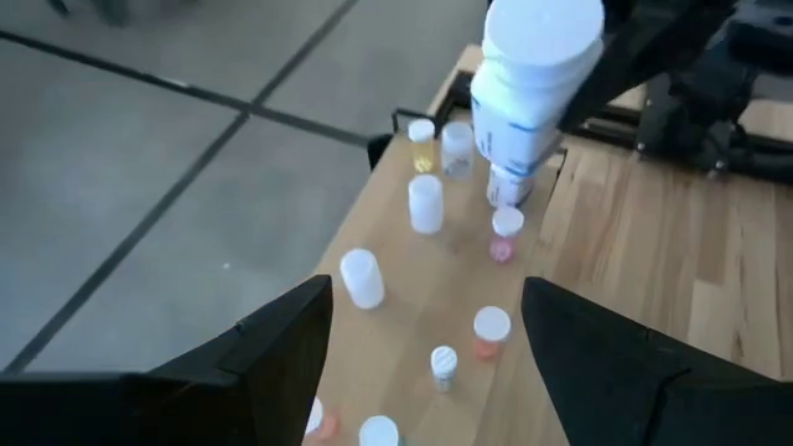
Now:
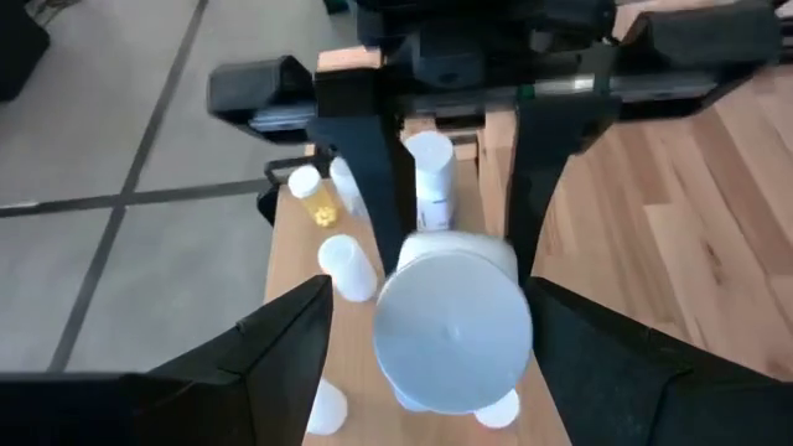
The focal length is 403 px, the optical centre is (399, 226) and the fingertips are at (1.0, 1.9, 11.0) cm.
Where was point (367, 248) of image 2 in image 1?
[445, 200]
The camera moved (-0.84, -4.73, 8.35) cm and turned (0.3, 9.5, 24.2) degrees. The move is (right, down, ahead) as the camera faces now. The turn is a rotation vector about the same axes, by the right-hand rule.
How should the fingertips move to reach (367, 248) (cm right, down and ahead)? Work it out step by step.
Match in image 1: (445, 200)
Lens distortion: small
Corrected for the turn = (445, 200) rotated by (-0.3, -9.5, -24.2) degrees = (366, 200)
Parallax in y = 200 - 248 = -48 px
Pixels from centre = 200 - 226 = -26 px
Depth = (focal length * move down - pixels from centre * move ahead) / parallax = (403 * (-4.73) - (-26) * 8.35) / (-48) = (-1906.19 - (-217.1)) / (-48) = -1689.09 / (-48) = 35.2 cm
Right of the camera = (x - centre x) * depth / focal length = (367 - 399) * 35.2 / 403 = -2.8 cm
Down from the camera = (y - centre y) * depth / focal length = (248 - 226) * 35.2 / 403 = 1.9 cm
From the fingertips = (right, down, depth) - fingertips = (-2.8, 1.9, 35.2) - (1.0, 1.9, 11.0) = (-3.8, 0.0, 24.2) cm
Is that point where the fingertips would close? no
